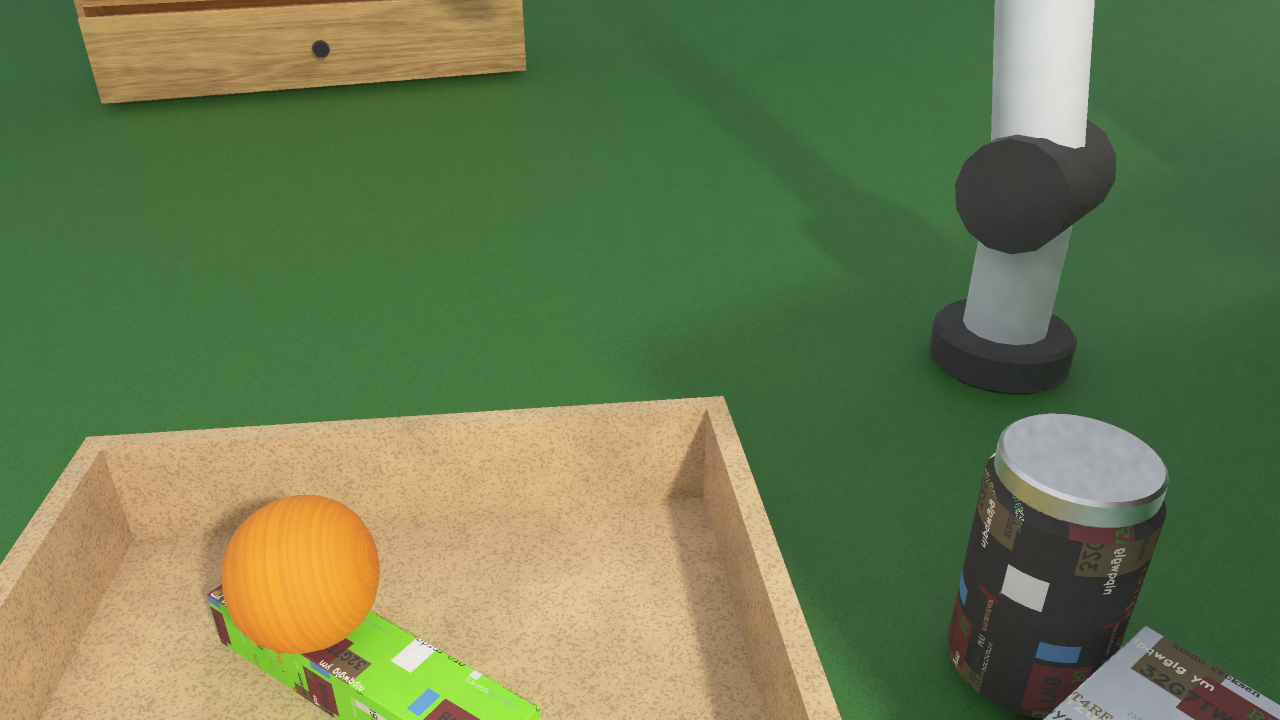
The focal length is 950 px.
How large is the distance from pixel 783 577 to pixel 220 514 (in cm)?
36.7

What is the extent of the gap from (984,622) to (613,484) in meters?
0.25

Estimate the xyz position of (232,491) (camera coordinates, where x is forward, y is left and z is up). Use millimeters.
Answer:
(605, 259, -84)

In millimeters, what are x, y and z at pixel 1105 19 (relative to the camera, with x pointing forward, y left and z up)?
(2154, -1052, 770)

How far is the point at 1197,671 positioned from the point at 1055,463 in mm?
112

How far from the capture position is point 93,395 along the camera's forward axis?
2.532 feet

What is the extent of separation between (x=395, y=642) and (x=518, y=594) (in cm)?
9.8

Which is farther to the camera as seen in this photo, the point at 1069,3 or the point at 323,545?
the point at 1069,3

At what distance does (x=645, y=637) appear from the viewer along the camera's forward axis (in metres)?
0.54

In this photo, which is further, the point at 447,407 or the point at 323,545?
the point at 447,407

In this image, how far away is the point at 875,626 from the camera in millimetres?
553

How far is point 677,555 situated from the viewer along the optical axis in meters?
0.60

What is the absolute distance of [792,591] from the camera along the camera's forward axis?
0.47 m

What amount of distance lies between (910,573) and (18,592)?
494 mm

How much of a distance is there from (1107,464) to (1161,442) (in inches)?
12.35

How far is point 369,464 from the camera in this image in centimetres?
60.7

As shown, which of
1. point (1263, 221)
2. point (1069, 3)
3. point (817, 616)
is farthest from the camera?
point (1263, 221)

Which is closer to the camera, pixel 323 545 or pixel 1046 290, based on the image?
pixel 323 545

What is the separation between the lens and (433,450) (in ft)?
1.99

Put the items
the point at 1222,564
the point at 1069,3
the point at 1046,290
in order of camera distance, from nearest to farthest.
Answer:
1. the point at 1222,564
2. the point at 1069,3
3. the point at 1046,290

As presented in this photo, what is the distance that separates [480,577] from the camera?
0.58 meters

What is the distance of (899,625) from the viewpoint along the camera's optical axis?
0.55m

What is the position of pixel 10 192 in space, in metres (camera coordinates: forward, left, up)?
(1.182, 0.781, 0.208)
